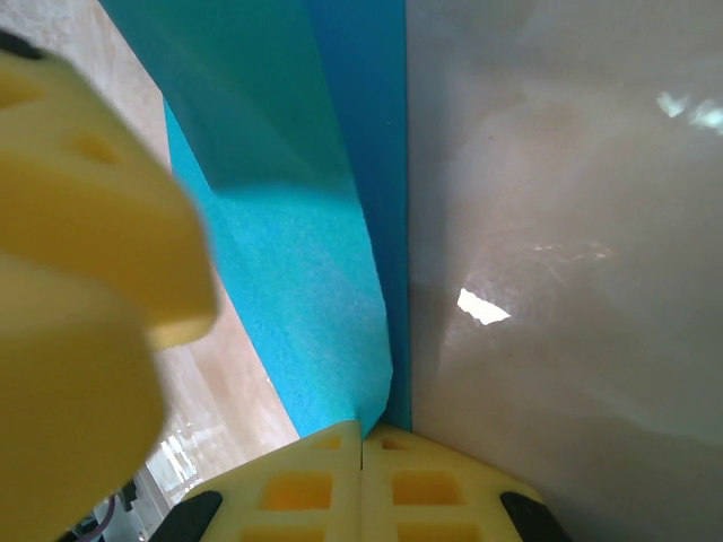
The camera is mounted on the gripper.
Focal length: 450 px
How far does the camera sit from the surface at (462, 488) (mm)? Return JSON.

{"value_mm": 66}

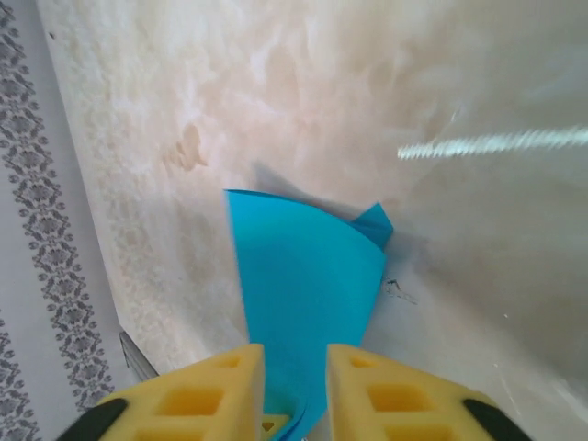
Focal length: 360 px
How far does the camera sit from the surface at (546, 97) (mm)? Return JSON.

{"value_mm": 76}

